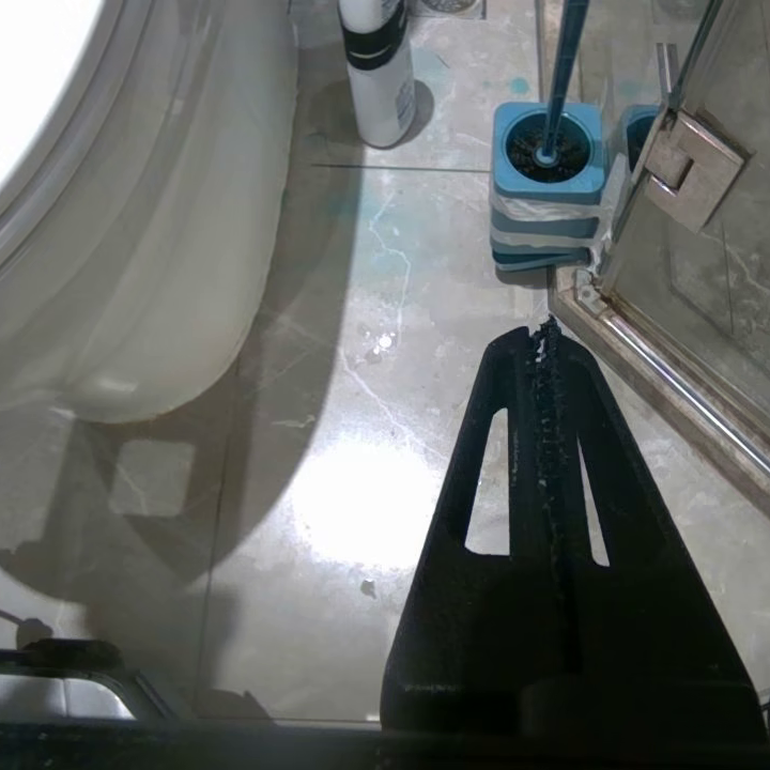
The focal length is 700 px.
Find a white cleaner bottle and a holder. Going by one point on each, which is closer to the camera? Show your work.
White cleaner bottle: at (379, 64), depth ~ 69.6 cm
Holder: at (550, 160), depth ~ 62.8 cm
Depths: 62.8 < 69.6
Answer: holder
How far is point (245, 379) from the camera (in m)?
0.712
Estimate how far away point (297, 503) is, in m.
0.670
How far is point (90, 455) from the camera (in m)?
0.684
